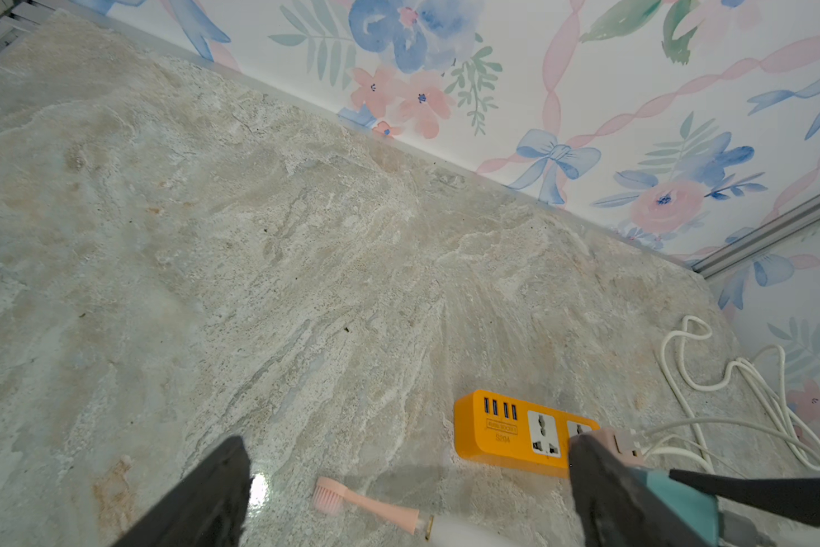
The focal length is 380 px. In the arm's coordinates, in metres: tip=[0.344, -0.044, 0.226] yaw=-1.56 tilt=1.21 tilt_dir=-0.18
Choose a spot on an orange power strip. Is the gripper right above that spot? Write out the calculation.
Orange power strip: at (510, 433)
Going straight down, the gripper lands at: (259, 526)
Offset right in the image: about 0.193 m
Offset up in the image: about 0.069 m
Image right, in the arm's axes = (cos(yaw), sin(yaw)) = (cos(-1.56), sin(-1.56)) = (0.011, -1.000)
Image up, in the arm's axes = (-sin(yaw), cos(yaw)) = (1.000, 0.011)
Move = offset right * image right + offset up * image up = 0.193 * (0.011, -1.000) + 0.069 * (1.000, 0.011) = (0.071, -0.192) m
New position = tip + move = (0.344, -0.044) + (0.071, -0.192) = (0.415, -0.236) m
Length of the move = sqrt(0.071^2 + (-0.192)^2) = 0.205 m
Lined up (within 0.02 m)? 0.205 >= 0.02, so no
